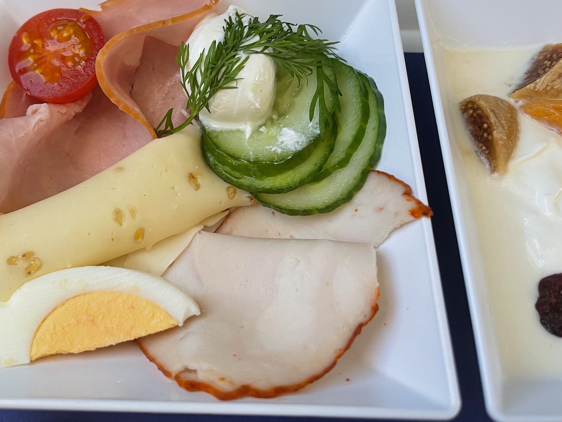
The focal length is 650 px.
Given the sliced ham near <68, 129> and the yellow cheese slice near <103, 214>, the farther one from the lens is the sliced ham.
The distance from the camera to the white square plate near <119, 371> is 15.6 cm.
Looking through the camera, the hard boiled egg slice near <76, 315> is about 15.6 cm away.
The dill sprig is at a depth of 16.5 cm.
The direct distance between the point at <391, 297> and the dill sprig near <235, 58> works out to 7.0 cm.
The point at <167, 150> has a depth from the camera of 17.0 cm.
